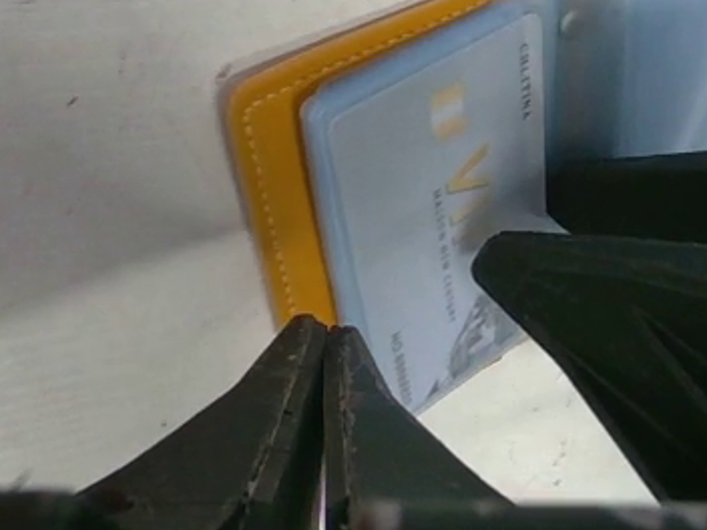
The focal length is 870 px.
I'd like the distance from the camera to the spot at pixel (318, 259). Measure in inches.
I'd say 7.1 in.

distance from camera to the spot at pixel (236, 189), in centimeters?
The spot at pixel (236, 189) sits about 16.7 cm away.

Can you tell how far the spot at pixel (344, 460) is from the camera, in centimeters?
The depth is 8.6 cm.

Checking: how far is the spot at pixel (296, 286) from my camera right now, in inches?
7.2 in, roughly.

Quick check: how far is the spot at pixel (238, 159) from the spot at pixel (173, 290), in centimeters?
About 3.1 cm, straight-line.

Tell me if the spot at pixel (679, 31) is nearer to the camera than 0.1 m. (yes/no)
No.

